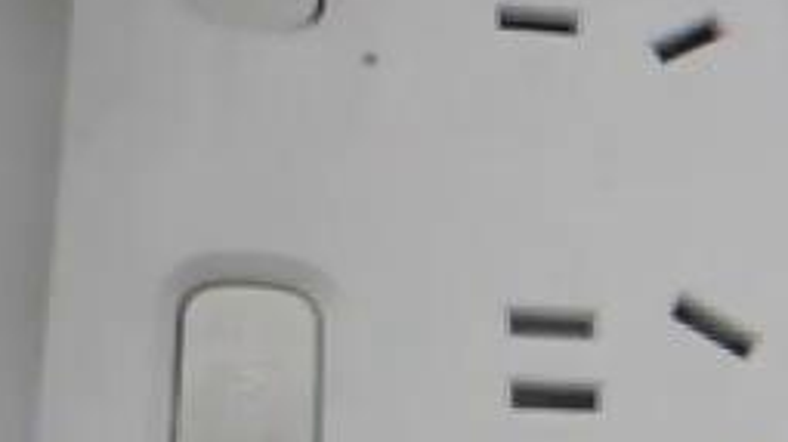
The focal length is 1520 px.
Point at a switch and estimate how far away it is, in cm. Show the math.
Pixel: (248, 387)
Edges: (175, 388), (324, 396)
Span in pixels = √((324 − 175)² + (396 − 388)²) = 149 px
True span ≈ 1.0 cm
Depth = focal length × true span ÷ span in pixels = 1520 × 1.0 ÷ 149 = 10.2 cm
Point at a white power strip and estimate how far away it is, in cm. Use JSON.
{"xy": [471, 248], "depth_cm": 11.4}
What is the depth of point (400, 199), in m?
0.11
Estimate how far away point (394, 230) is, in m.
0.11
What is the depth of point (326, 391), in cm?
10.9
